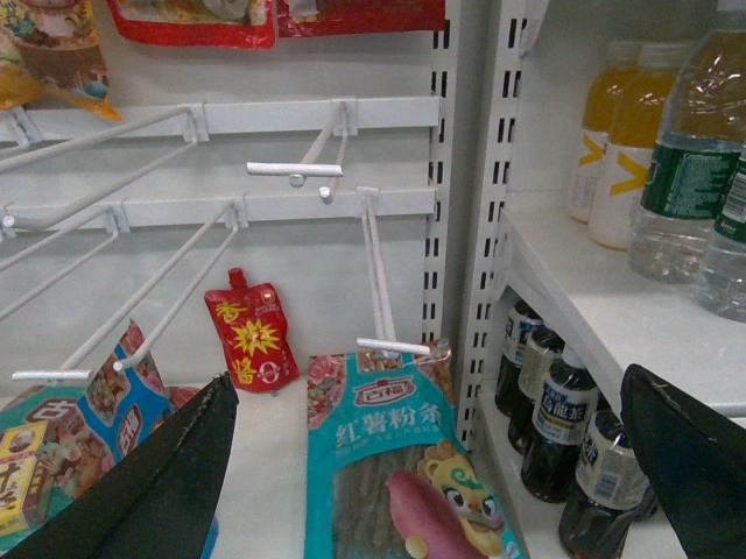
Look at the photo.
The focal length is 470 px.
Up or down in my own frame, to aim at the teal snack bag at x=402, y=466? Move down in the image.
